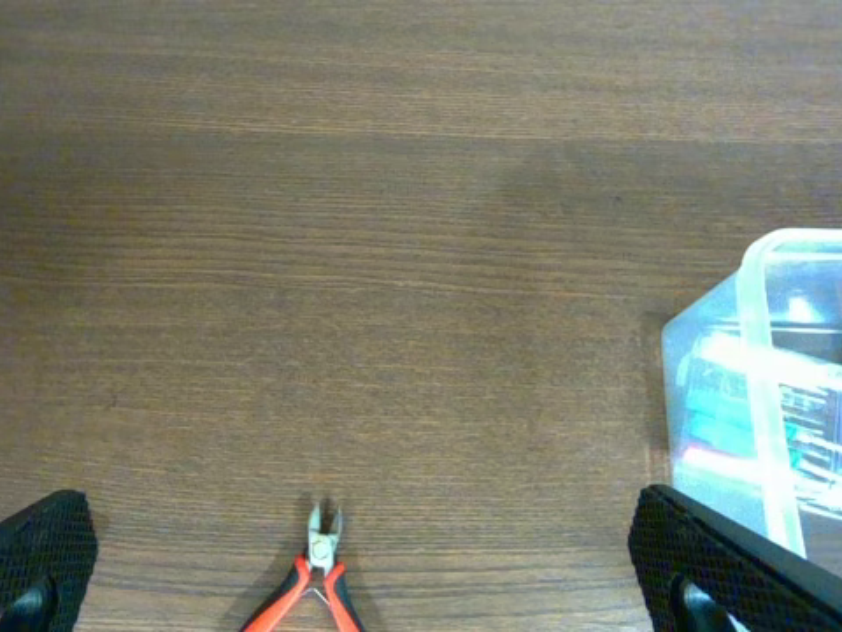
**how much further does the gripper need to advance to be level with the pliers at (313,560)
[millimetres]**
about 126 millimetres

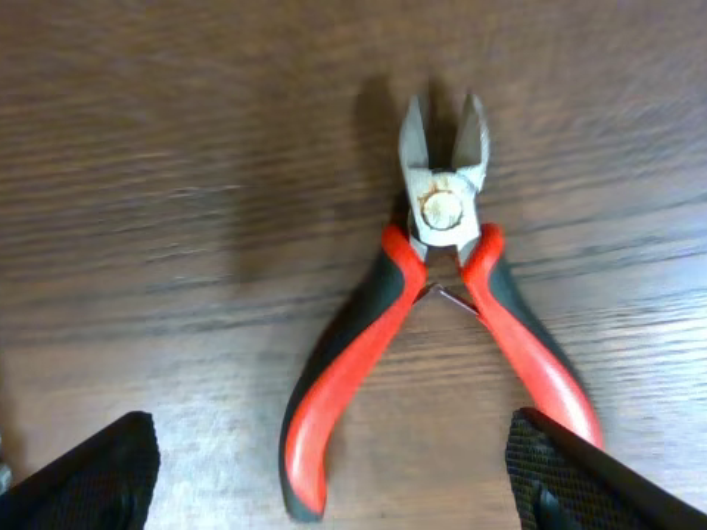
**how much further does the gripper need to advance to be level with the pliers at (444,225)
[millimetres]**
about 19 millimetres

